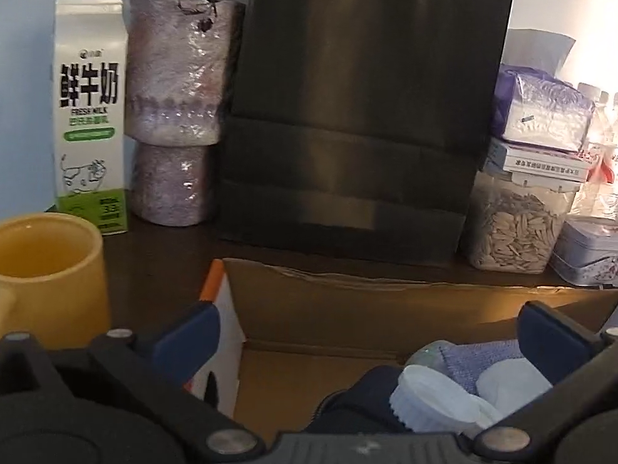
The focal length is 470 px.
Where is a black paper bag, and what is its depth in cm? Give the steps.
Location: (367, 98)
Edge pixels: (232, 75), (490, 121)
Span in the image = √((490 − 232)² + (121 − 75)²) = 262 px
Real span ≈ 25.8 cm
Depth = focal length × real span / span in the image = 470 × 25.8 / 262 = 46.3 cm
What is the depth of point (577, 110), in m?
0.444
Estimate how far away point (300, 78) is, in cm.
44.3
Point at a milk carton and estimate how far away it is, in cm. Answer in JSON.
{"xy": [89, 113], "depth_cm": 37.4}
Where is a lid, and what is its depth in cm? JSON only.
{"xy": [429, 399], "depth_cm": 18.8}
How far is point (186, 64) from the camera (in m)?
0.412
